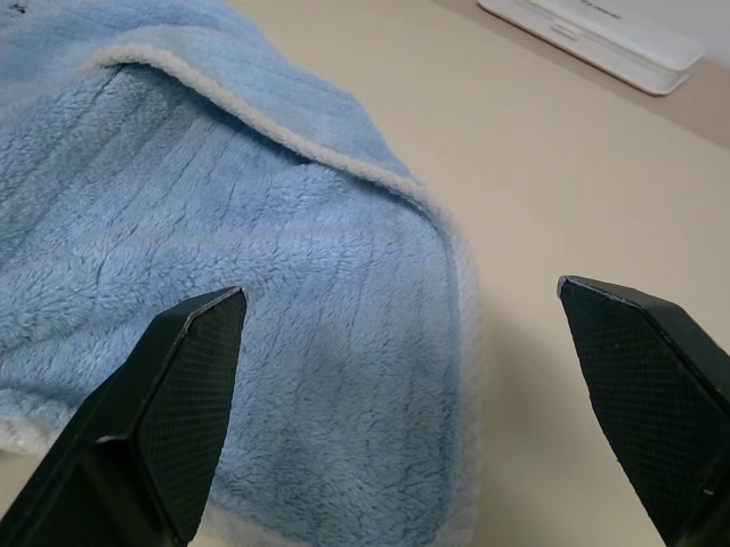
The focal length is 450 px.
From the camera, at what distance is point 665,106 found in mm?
341

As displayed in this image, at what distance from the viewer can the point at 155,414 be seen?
0.062 metres

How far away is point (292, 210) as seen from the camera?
0.541 feet

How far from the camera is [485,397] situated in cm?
13.8

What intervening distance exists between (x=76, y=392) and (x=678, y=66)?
1.441 ft

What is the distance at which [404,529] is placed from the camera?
11.2 cm

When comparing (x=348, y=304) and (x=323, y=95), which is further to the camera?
(x=323, y=95)

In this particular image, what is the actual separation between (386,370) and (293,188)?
0.248ft

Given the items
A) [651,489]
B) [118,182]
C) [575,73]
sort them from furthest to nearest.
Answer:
[575,73], [118,182], [651,489]

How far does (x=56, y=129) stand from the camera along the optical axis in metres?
0.145

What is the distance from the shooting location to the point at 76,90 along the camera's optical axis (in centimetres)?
15.1

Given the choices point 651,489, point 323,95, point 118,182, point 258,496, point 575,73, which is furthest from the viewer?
point 575,73

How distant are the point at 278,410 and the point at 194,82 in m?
0.123

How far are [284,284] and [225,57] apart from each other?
0.372 feet

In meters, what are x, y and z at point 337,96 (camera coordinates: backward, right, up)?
(-0.227, -0.012, 0.090)

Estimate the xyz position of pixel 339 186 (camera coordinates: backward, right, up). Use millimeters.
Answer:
(-177, -8, 35)

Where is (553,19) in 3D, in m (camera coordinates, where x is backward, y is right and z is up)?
(-0.366, 0.157, 0.209)

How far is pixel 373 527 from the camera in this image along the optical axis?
0.112 meters

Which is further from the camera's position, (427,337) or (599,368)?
(427,337)

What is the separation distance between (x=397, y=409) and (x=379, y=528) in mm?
32

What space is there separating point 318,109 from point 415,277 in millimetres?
98

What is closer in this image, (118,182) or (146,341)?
(146,341)

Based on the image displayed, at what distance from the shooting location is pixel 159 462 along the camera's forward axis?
6.2 cm
